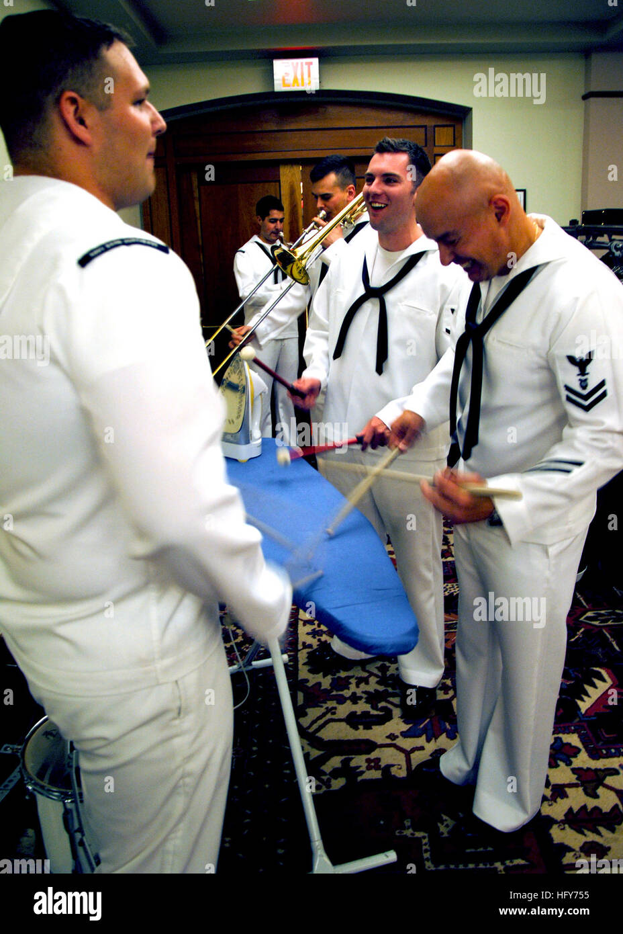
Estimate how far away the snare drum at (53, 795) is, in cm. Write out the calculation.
Endpoints: (45, 716), (79, 873)
True span ≈ 33.8 cm
Apparent span = √((79 - 45)² + (873 - 716)²) = 161 px
Focal length ≈ 660 px
Depth = focal length × true span / apparent span = 660 × 33.8 / 161 = 138.6 cm
